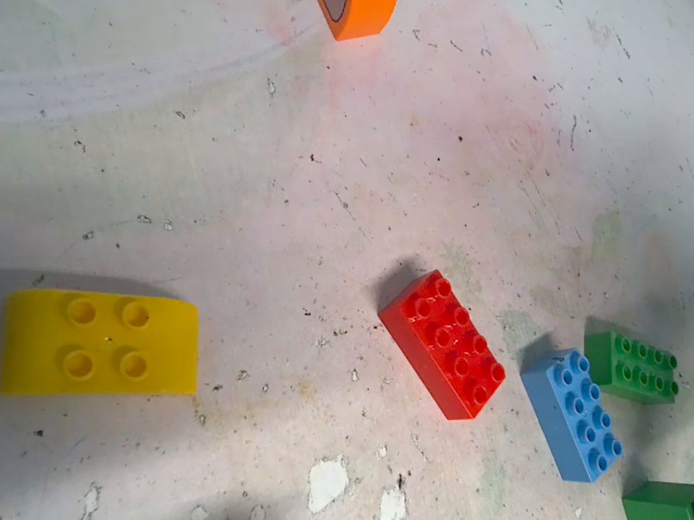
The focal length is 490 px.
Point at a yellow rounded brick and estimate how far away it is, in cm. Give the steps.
Pixel: (99, 342)
Endpoints: (98, 293), (98, 393)
Apparent span = 393 - 293 = 100 px
Actual span: about 3.1 cm
Depth = focal length * actual span / apparent span = 490 * 3.1 / 100 = 15.2 cm
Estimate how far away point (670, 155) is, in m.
0.419
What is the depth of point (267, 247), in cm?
21.9
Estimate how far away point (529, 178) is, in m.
0.319
